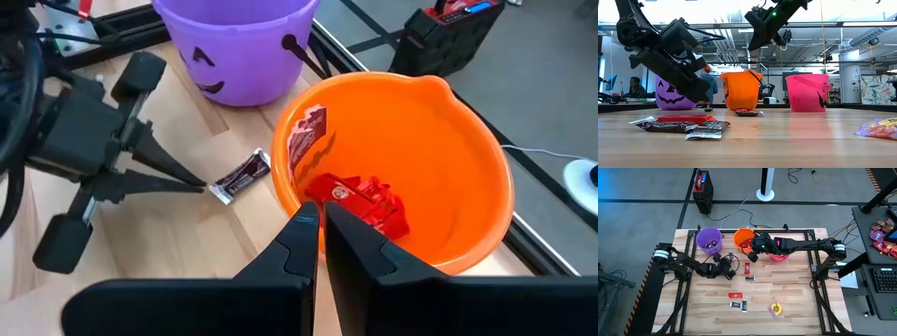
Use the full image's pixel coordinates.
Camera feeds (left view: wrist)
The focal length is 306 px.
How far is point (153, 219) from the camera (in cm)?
31.5
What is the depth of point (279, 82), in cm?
36.4
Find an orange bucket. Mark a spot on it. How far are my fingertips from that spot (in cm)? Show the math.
Where the fingertips would meet: at (327, 217), depth ~ 10.9 cm
Orange bucket: at (468, 177), depth ~ 23.6 cm
Ahead = object depth - fingertip depth = 23.6 - 10.9 = 12.7 cm
Right of the fingertips ~ 12.3 cm
Down from the fingertips ~ -0.9 cm
Distance = sqrt(ahead**2 + right**2 + down**2) = sqrt(12.7**2 + 12.3**2 + (-0.9)**2) = 17.7 cm
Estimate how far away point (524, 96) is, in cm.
166.7
